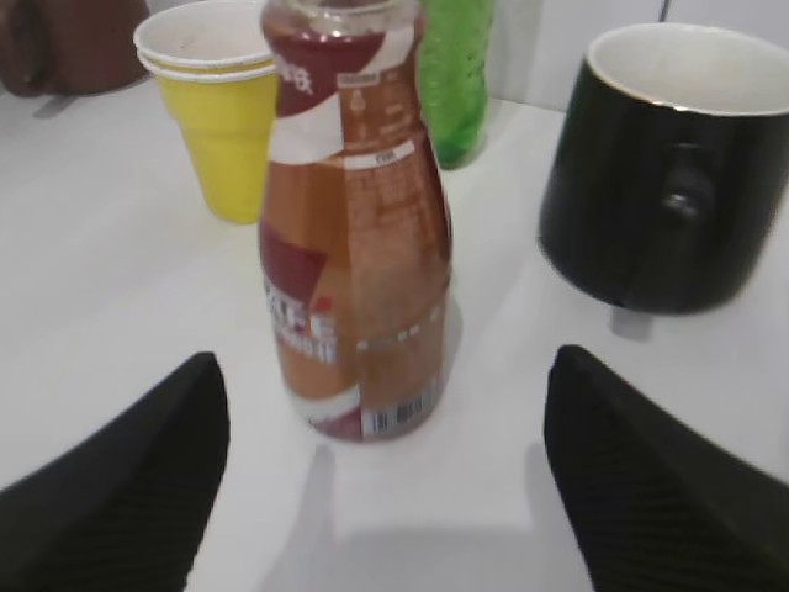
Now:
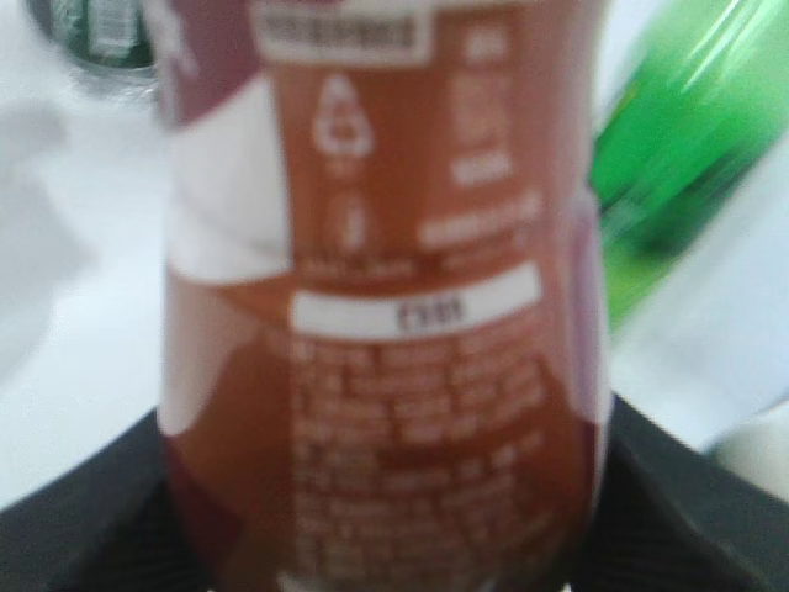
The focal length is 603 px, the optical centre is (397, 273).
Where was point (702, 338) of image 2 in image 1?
[507, 171]
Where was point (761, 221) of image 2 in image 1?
[538, 89]
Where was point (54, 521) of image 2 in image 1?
on the gripper
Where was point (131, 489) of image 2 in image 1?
on the gripper
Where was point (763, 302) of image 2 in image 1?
[545, 141]
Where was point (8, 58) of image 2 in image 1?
out of view
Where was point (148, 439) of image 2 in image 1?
on the gripper
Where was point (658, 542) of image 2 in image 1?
on the gripper
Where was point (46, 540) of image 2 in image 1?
on the gripper
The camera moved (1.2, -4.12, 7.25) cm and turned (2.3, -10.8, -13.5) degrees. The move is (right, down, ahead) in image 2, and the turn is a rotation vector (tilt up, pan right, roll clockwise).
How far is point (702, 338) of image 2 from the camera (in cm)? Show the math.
Same point in image 1: (507, 171)
Lens distortion: small
With the camera's turn undone = (507, 171) rotated by (-2.3, 10.8, 13.5) degrees = (648, 234)
Disparity in y = 234 − 338 = -104 px
Pixels from centre = 234 − 273 = -39 px
Depth = (focal length × move down − pixels from centre × move ahead) ÷ disparity = (603 × (-4.12) − (-39) × 7.25) ÷ (-104) = (-2484.36 − (-282.75)) ÷ (-104) = -2201.61 ÷ (-104) = 21.2 cm
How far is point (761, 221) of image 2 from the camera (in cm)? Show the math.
Same point in image 1: (538, 89)
Lens distortion: small
With the camera's turn undone = (538, 89) rotated by (-2.3, 10.8, 13.5) degrees = (702, 157)
Disparity in y = 157 − 221 = -64 px
Pixels from centre = 157 − 273 = -116 px
Depth = (focal length × move down − pixels from centre × move ahead) ÷ disparity = (603 × (-4.12) − (-116) × 7.25) ÷ (-64) = (-2484.36 − (-841)) ÷ (-64) = -1643.36 ÷ (-64) = 25.7 cm
